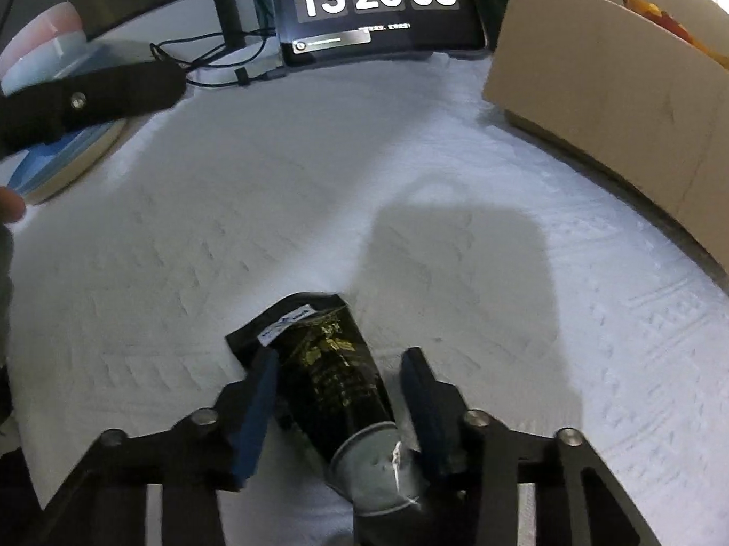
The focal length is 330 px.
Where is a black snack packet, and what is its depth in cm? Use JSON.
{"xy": [331, 383], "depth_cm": 10.2}
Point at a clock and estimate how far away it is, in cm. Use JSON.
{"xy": [348, 0], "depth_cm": 28.9}
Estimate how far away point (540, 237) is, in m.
0.158
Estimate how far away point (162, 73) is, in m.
0.082
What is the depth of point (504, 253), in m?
0.154
